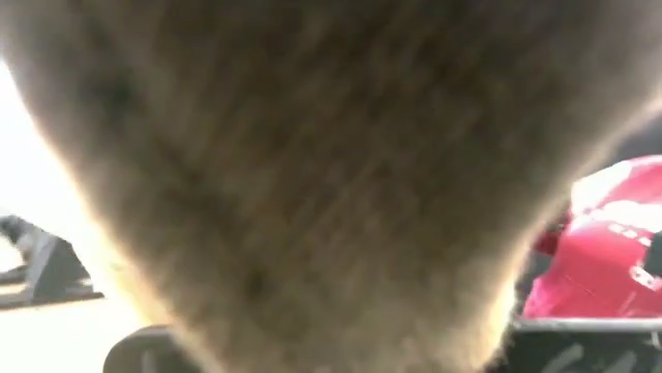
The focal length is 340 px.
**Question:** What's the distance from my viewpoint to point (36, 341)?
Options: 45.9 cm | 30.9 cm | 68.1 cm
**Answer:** 45.9 cm

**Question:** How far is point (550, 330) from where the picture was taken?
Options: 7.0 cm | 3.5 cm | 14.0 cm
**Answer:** 3.5 cm

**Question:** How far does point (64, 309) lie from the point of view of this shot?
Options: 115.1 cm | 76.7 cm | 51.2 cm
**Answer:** 51.2 cm

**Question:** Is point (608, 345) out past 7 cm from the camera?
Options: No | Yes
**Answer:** No

